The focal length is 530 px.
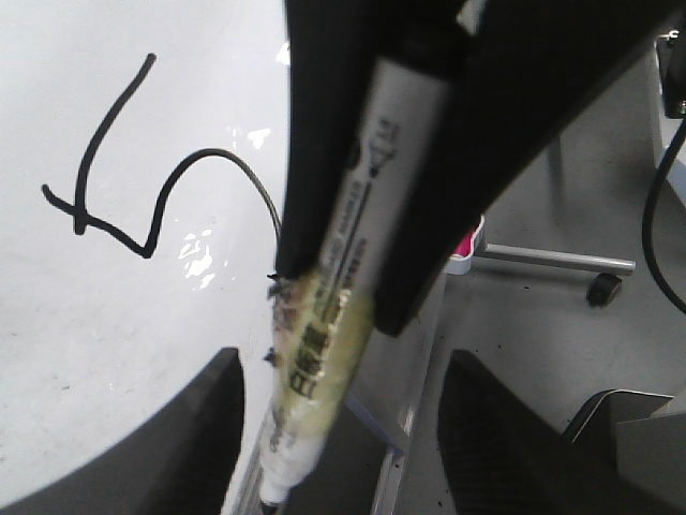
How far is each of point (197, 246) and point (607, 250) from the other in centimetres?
114.2

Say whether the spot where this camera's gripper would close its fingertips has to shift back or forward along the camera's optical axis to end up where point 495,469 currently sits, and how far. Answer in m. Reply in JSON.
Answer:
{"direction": "back", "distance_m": 0.037}

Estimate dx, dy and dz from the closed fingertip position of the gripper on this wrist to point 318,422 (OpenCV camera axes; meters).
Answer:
(-0.005, 0.010, 0.006)

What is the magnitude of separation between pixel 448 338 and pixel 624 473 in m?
0.423

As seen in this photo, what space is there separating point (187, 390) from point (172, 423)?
0.41 inches

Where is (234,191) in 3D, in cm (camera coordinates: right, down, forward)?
(-5.2, -2.1, 24.9)

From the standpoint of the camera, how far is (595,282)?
110.5cm

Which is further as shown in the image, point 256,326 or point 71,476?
point 256,326

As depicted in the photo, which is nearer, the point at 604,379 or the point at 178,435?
the point at 178,435

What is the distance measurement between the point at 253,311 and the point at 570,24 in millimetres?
192

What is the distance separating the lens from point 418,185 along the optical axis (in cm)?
9.1

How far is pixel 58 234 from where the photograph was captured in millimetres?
207

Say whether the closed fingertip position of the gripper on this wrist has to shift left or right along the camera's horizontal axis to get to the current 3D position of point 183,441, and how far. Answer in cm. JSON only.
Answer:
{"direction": "left", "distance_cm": 2.2}

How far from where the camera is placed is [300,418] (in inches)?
4.82

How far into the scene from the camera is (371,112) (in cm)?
8.9

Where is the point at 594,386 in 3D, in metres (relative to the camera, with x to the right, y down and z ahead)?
(0.468, 0.281, 0.996)

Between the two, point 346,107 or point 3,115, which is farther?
point 3,115

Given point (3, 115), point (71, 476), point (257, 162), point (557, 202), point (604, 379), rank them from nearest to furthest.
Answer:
point (71, 476), point (3, 115), point (257, 162), point (604, 379), point (557, 202)

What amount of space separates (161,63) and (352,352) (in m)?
0.193

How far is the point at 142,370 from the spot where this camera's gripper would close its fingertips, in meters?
0.122

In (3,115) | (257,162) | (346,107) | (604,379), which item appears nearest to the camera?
(346,107)

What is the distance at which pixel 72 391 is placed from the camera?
0.639 feet

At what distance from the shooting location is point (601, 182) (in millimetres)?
1275

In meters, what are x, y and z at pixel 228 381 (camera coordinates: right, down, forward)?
(-0.020, 0.026, 0.094)

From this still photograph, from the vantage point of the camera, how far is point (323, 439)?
5.05 inches

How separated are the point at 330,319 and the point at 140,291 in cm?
13.5

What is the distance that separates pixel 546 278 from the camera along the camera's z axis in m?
1.139
